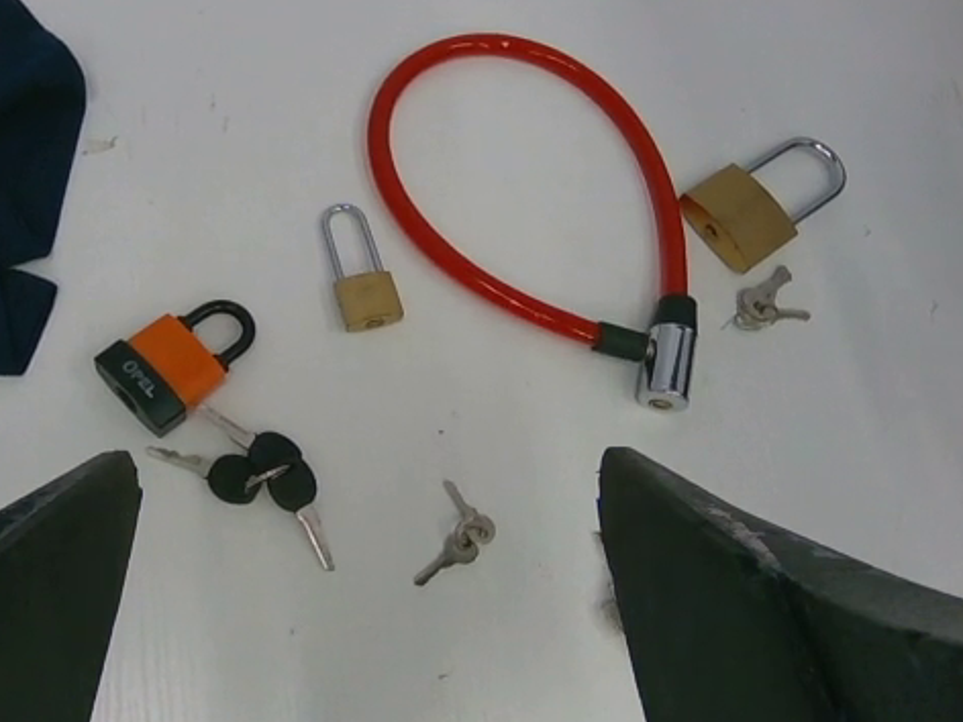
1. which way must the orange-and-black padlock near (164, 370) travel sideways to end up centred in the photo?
right
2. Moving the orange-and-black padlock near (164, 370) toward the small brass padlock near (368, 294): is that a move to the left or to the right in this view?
right
